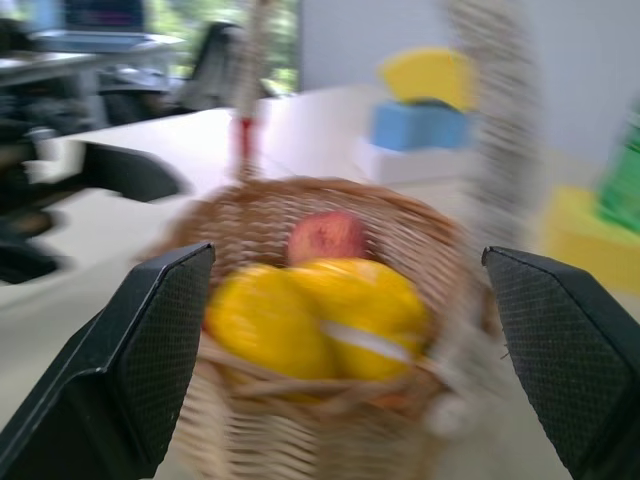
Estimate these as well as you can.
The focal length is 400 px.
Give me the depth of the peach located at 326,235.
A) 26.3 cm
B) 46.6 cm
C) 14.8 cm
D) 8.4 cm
A)

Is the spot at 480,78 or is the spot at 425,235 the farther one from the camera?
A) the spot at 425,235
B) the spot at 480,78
A)

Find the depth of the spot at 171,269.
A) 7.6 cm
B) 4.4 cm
A)

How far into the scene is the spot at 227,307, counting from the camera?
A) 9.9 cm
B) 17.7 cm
B)

